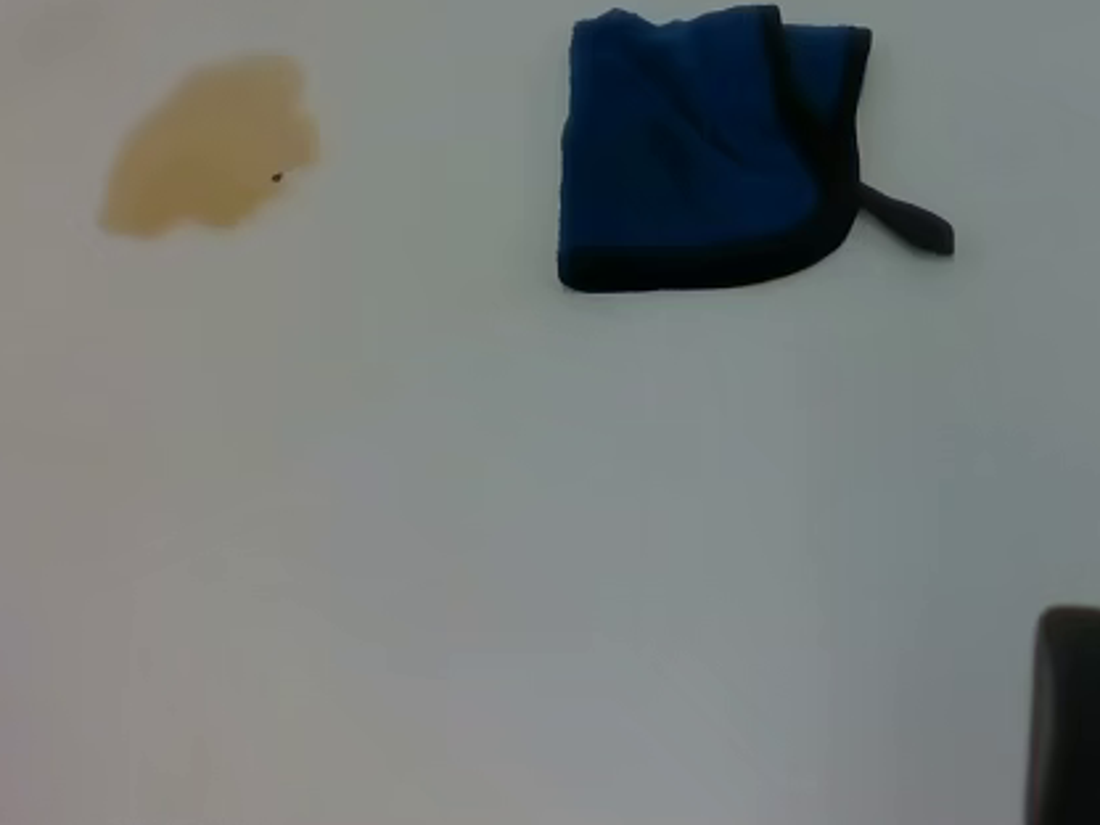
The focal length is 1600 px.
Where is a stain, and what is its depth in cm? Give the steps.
Position in the image: (212, 154)
Edge pixels: (131, 233), (299, 73)
Size in the image = √((299 − 131)² + (233 − 73)²) = 232 px
Physical size ≈ 8.7 cm
Distance from the camera = focal length × physical size / size in the image = 1600 × 8.7 / 232 = 60.0 cm
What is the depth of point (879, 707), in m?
0.465
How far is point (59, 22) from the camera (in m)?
0.638
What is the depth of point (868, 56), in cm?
60.7
